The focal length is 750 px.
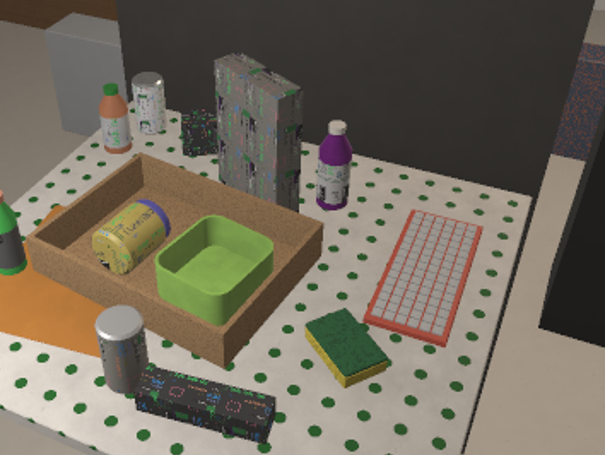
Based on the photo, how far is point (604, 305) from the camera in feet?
7.277

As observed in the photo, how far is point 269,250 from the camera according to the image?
1.212 m

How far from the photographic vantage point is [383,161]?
5.077 feet

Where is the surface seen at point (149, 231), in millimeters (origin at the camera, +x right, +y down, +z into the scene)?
(-257, 7, 1237)

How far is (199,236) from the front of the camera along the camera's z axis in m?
1.277

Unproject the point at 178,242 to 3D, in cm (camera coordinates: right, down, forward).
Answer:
(-20.6, 2.4, 122.7)

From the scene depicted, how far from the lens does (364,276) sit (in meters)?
1.281

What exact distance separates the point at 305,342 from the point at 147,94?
26.46 inches

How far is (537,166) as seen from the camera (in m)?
1.430

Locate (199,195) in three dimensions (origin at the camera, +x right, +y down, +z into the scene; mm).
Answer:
(-193, -59, 1379)

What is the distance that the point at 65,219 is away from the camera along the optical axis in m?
1.270

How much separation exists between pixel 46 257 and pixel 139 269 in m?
0.156

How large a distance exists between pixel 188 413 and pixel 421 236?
1.774 feet

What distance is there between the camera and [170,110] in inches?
66.13

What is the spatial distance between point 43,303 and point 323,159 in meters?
0.547

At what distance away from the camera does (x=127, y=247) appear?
3.932ft
